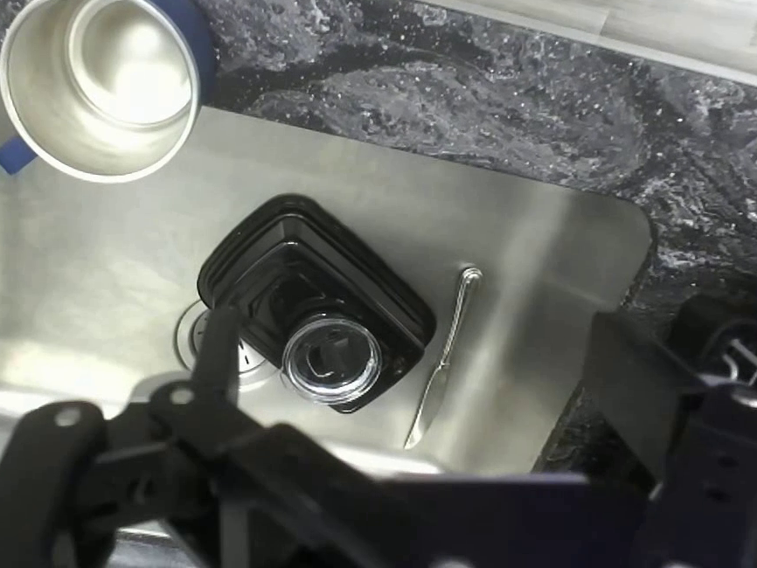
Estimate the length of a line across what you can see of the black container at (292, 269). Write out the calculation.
True span ≈ 13.6 cm
Edge pixels: (266, 358), (368, 248)
Span in pixels = √((368 − 266)² + (358 − 248)²) = 150 px
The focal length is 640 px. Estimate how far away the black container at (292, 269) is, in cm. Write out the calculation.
Depth = focal length × true span / span in pixels = 640 × 13.6 / 150 = 58.0 cm
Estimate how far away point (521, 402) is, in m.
0.573
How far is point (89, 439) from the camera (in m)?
0.102
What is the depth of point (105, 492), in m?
0.110
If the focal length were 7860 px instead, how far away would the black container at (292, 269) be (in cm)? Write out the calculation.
Depth = focal length × true span / span in pixels = 7860 × 13.6 / 150 = 712.6 cm
